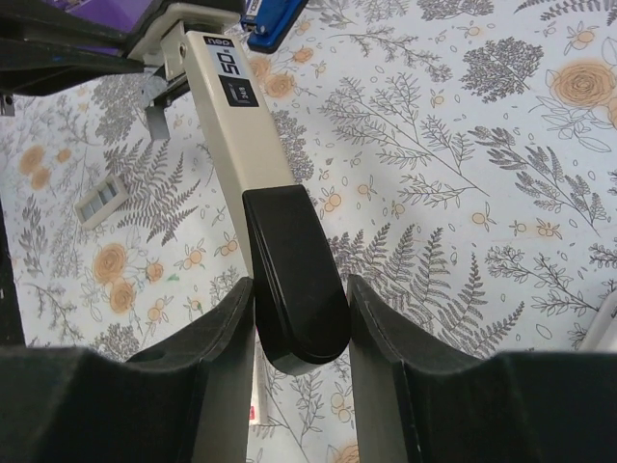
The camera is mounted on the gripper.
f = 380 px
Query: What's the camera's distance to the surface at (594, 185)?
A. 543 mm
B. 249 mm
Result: B
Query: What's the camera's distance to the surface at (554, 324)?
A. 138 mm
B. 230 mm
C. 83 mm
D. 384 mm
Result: B
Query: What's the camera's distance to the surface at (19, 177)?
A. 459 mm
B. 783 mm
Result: A
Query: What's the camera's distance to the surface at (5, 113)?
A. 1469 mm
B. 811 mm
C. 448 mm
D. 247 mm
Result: D
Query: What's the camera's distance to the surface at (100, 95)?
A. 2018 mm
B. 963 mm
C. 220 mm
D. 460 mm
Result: D
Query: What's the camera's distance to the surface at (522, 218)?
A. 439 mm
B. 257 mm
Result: B
